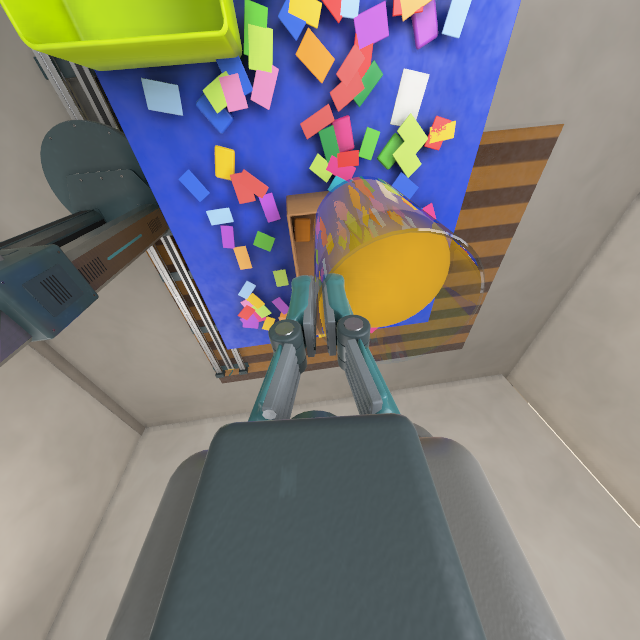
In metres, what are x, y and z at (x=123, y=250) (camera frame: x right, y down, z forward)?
(-0.638, -0.226, 0.755)

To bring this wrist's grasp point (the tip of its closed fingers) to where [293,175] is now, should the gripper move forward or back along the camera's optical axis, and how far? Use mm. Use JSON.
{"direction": "forward", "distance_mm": 443}

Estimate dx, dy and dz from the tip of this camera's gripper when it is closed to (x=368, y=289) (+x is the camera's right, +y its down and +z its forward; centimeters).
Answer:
(3.4, -1.2, 2.5)

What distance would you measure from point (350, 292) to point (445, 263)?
0.207 ft

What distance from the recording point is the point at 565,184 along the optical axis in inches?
54.56

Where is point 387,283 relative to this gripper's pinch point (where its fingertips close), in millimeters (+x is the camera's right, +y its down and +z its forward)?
(46, -16, 22)

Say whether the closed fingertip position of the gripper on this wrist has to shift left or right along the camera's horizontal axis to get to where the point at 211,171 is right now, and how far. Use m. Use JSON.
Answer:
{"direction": "left", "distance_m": 0.258}

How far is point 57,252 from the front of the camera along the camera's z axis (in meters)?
0.529

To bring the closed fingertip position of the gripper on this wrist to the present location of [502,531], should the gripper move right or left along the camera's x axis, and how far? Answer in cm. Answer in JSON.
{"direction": "right", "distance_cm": 3.2}

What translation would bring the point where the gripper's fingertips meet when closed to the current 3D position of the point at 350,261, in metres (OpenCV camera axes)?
(0.020, -0.028, 0.011)

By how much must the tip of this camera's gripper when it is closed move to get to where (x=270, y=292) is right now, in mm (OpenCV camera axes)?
(-166, -83, 645)

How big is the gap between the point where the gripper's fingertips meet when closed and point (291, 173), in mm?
569

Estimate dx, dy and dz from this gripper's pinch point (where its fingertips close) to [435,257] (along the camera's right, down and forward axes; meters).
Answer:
(0.073, -0.031, 0.011)

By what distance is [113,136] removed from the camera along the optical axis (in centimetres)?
84.6

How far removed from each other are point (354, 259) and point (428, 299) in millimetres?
65

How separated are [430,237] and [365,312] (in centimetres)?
6.4

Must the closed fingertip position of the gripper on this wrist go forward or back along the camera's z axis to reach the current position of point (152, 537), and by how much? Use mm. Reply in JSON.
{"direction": "back", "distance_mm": 93}

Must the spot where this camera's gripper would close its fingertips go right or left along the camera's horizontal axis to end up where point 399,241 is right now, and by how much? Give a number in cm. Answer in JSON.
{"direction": "right", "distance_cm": 4.8}

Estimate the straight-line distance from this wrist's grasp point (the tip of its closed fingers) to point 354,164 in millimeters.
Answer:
565

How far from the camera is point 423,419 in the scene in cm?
230.4
